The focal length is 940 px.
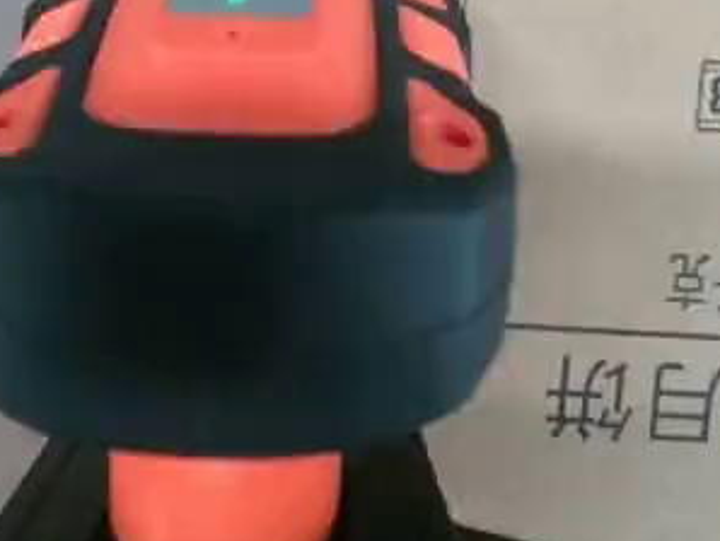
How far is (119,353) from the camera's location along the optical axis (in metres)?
0.078

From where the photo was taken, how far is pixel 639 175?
0.669 ft

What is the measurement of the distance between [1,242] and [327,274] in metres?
0.027

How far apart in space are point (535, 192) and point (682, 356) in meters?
0.050

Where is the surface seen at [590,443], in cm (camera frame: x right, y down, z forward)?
(5.1, 3.8, 21.9)

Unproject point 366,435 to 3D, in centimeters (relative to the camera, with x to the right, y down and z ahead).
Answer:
(0.0, 1.4, 8.3)

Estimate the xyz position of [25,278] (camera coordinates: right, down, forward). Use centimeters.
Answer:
(-2.8, 0.1, 7.6)

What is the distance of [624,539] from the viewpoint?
225 mm

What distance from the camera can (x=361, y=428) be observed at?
8.3 centimetres

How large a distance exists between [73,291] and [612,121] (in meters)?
0.151

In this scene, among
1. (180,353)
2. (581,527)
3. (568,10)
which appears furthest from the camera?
(581,527)

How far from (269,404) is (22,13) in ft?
1.239

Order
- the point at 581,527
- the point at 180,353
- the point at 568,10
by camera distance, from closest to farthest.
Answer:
1. the point at 180,353
2. the point at 568,10
3. the point at 581,527

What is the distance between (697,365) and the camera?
21.5 centimetres

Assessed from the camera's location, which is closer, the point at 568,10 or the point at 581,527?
the point at 568,10

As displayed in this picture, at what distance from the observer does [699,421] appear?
0.716 ft

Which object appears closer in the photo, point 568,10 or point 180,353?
point 180,353

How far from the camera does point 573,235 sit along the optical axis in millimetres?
207

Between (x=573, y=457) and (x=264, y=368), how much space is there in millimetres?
155

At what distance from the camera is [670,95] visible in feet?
0.657

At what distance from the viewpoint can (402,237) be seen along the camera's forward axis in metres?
0.077
